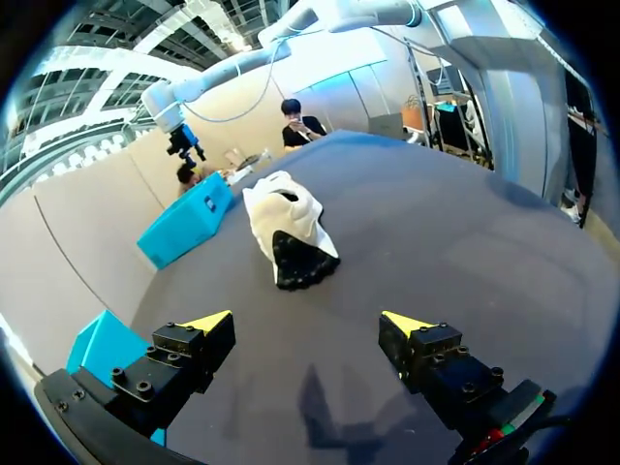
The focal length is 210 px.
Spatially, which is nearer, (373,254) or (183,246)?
(373,254)

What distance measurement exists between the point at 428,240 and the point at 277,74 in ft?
8.23

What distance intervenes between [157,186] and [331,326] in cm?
280.5

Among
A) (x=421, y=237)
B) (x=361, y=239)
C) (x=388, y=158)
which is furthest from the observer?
(x=388, y=158)

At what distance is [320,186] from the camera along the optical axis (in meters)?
0.51

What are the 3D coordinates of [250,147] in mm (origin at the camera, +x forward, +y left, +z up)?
(2333, 726, 1123)

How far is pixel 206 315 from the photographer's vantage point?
30.0cm

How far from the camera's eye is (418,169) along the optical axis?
368 millimetres

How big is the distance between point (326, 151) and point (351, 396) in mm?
800

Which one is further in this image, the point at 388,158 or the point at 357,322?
the point at 388,158

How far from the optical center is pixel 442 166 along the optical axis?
33.6cm

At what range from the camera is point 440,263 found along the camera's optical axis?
194 millimetres

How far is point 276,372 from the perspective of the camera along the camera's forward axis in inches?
7.02

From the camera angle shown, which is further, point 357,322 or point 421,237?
point 421,237

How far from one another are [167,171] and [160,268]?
7.303 ft

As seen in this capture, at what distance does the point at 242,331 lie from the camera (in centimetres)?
24.3

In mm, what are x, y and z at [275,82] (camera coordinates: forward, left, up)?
(1867, 379, 1794)

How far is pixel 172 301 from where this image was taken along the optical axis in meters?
0.39

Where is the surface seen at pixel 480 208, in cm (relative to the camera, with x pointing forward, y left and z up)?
(21.2, -24.5, 4.0)

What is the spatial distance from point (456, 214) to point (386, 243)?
0.12m

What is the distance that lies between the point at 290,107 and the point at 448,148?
1781mm

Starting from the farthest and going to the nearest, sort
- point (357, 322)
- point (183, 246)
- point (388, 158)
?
point (183, 246) > point (388, 158) > point (357, 322)

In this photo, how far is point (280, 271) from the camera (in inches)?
10.17
